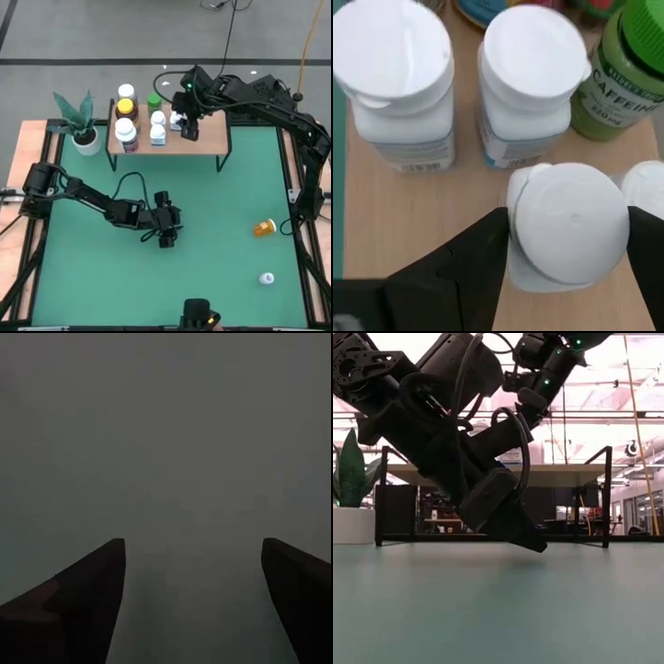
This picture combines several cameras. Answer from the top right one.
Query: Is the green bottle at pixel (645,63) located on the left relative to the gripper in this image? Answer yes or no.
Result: No.
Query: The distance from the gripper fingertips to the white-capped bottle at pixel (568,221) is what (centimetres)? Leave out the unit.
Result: 1.7
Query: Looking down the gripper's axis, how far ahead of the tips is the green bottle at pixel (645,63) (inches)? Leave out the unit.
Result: 1.7
